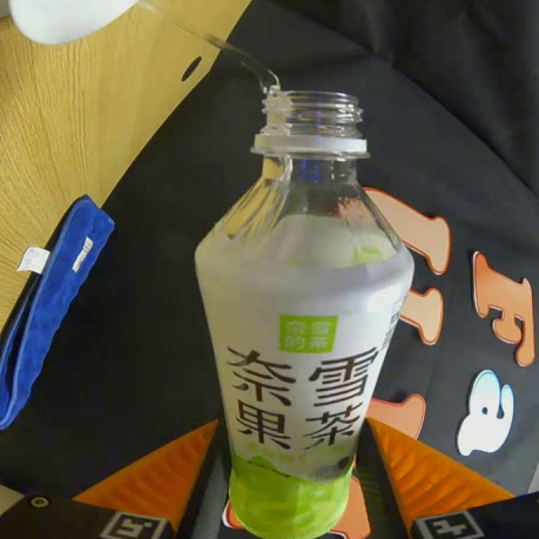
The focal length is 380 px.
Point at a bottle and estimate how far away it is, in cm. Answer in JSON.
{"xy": [304, 258], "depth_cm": 7.7}
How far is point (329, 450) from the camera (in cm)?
9.9
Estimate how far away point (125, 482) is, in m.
0.084
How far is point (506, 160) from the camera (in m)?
0.989
